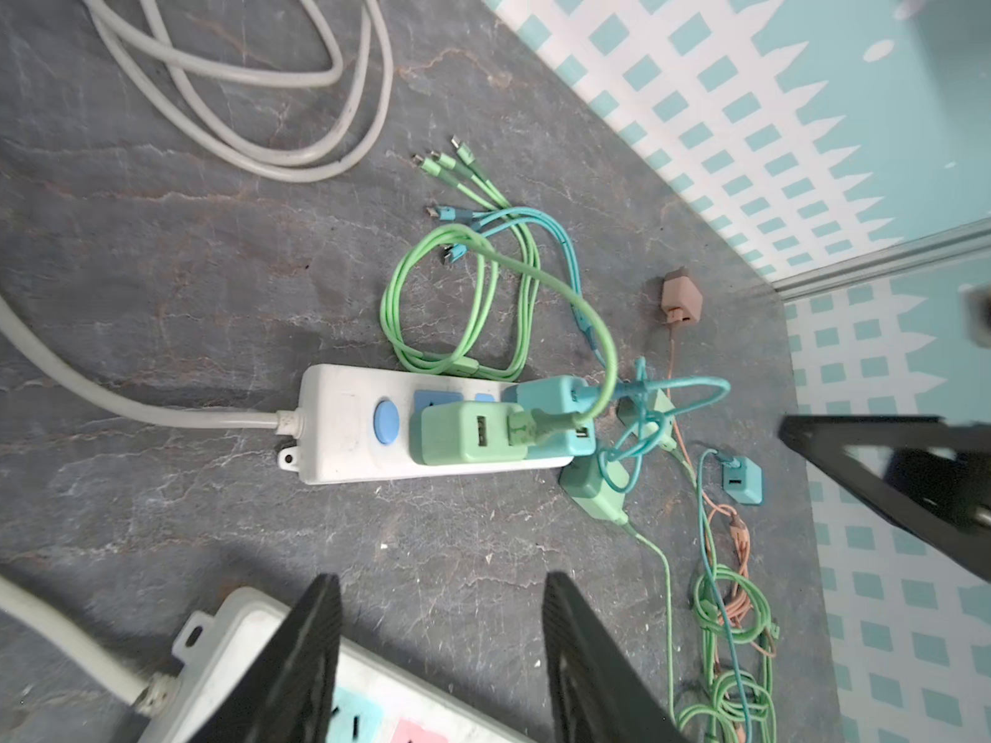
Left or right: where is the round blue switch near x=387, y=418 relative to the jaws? left
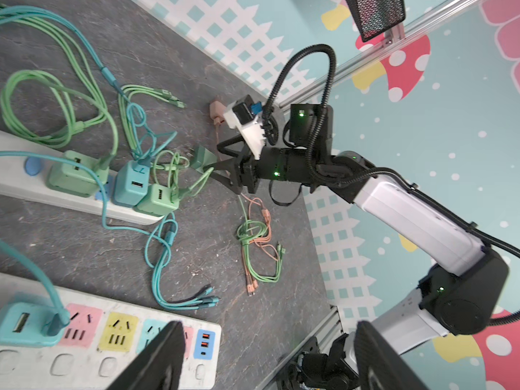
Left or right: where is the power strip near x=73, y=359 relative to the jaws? left
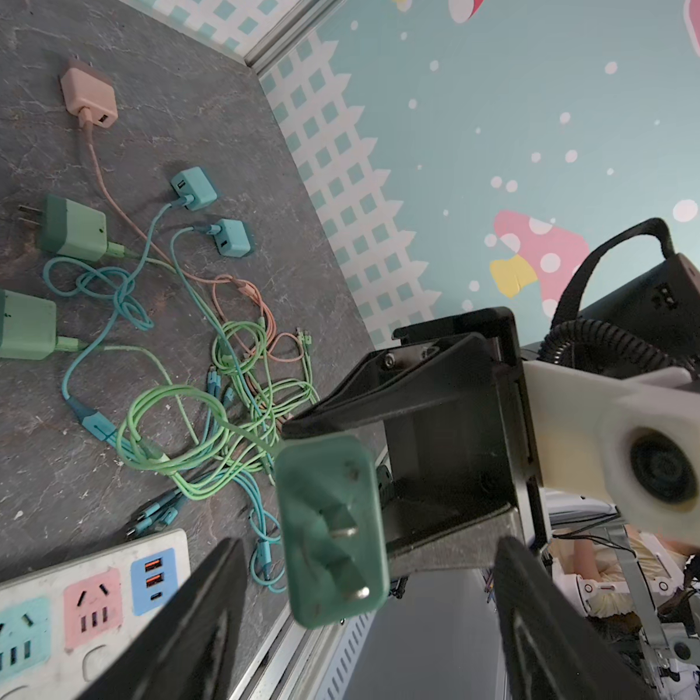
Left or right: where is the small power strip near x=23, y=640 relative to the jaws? left
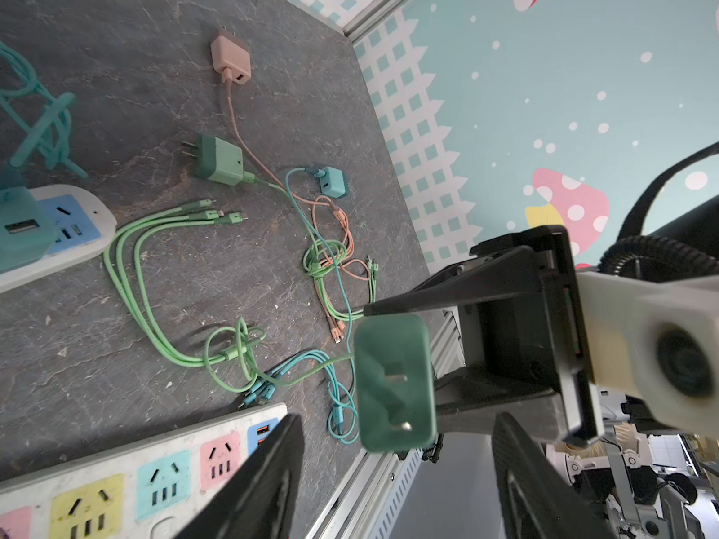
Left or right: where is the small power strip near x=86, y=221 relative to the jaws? left
